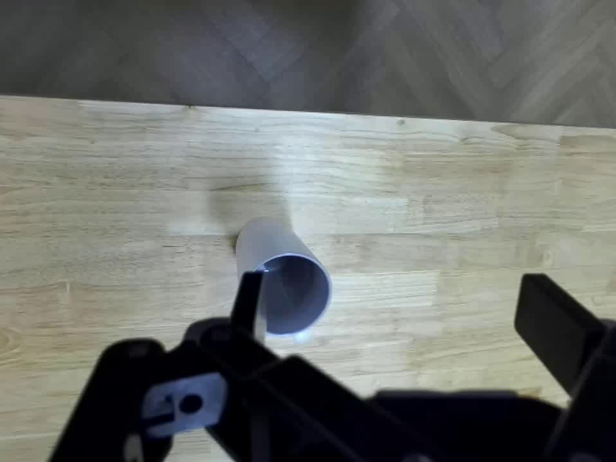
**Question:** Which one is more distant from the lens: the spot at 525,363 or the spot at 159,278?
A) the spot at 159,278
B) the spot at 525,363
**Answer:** B)

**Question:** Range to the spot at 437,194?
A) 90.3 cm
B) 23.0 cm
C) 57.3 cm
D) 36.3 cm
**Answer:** C)

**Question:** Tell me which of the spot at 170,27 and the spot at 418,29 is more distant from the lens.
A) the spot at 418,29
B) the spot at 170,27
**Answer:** A)

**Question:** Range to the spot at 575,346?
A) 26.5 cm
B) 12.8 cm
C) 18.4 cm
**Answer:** B)

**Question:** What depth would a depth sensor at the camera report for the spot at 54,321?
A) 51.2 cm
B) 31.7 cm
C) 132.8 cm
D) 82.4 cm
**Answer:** A)

